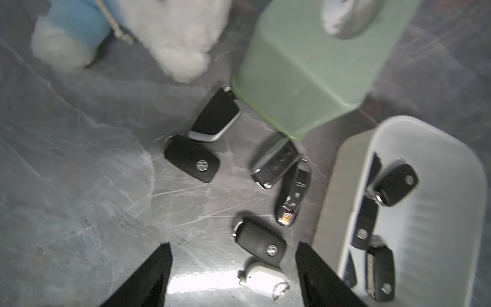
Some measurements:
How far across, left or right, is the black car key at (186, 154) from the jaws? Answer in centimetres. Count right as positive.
-5.9
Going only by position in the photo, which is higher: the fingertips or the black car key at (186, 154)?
the black car key at (186, 154)
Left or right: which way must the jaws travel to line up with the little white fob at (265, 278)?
right
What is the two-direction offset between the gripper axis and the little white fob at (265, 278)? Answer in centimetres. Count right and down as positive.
(3.3, 12.9)
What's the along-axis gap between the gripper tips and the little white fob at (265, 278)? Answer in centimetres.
5.8
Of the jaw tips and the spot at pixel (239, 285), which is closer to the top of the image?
the jaw tips
